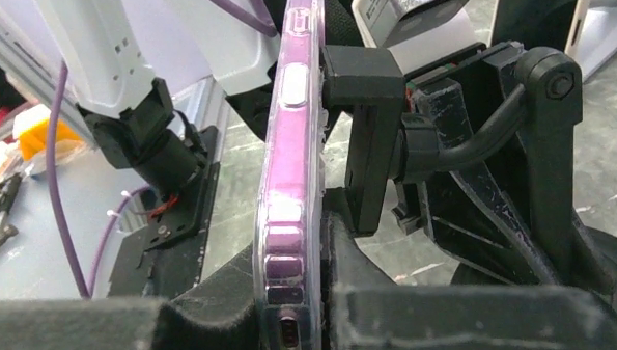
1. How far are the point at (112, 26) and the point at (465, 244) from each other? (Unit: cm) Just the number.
33.5
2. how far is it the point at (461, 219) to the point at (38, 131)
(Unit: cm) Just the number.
86.4
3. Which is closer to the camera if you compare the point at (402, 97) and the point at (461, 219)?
point at (402, 97)
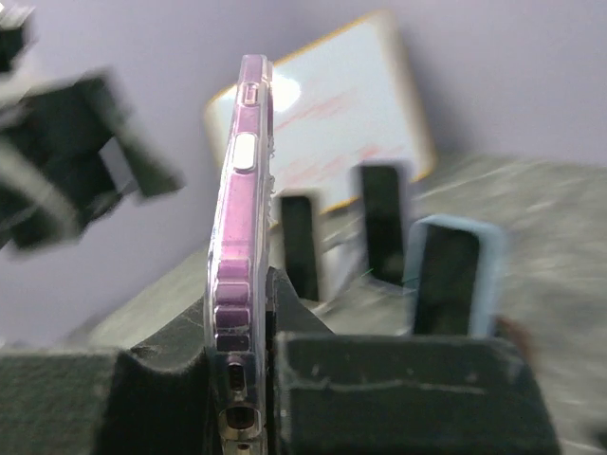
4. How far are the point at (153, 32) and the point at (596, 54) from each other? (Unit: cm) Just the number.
67.0
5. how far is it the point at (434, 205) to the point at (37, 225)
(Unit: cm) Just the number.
51.4
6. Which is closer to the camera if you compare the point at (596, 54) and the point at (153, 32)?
point at (596, 54)
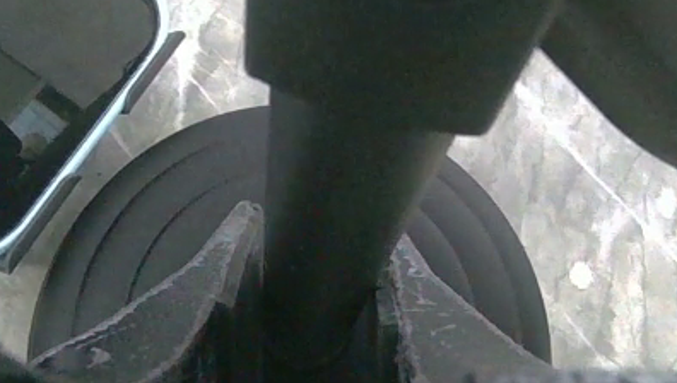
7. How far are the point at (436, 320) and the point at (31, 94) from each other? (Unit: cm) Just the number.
10.2
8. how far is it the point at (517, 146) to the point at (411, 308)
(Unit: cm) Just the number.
12.7
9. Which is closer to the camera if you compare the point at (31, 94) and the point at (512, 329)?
point at (31, 94)
